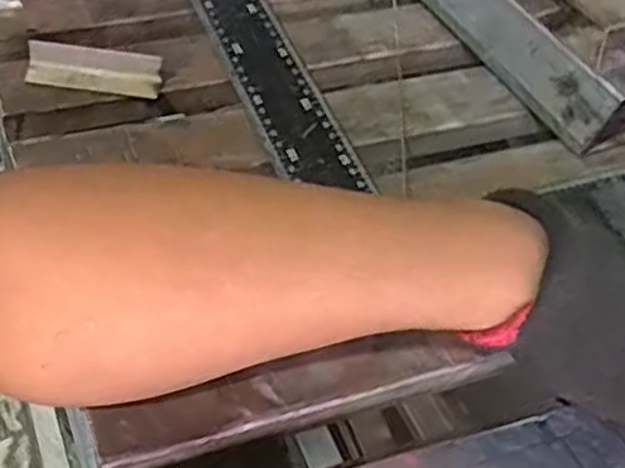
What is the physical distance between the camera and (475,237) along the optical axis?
317 millimetres

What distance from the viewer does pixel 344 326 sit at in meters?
0.316

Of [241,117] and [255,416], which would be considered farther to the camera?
[241,117]

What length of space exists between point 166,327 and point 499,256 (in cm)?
13.4

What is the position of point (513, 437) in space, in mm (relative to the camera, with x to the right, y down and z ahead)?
(88, 91, 356)

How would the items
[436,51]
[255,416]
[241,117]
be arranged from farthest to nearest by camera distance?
1. [436,51]
2. [241,117]
3. [255,416]

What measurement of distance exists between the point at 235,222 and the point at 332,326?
5.9 centimetres

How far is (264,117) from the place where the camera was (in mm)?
457

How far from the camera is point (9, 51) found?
1.547ft

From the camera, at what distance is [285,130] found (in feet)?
1.482

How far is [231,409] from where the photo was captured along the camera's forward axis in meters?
0.334

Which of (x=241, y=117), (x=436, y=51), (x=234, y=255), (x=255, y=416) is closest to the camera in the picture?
(x=234, y=255)

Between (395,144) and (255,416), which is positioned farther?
(395,144)

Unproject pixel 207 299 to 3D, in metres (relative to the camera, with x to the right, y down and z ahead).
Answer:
(-0.041, 0.026, 0.293)

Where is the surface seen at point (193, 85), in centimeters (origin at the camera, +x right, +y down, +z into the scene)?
(-7.6, -9.5, 47.7)

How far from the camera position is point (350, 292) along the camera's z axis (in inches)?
12.04

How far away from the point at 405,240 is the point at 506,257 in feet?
0.127

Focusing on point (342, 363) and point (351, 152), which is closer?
point (342, 363)

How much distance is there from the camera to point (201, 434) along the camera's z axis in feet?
1.067

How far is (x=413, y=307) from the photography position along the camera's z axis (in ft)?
1.032

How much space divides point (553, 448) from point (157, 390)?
17.9 cm

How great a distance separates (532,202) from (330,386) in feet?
0.392

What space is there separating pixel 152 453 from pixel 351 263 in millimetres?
118
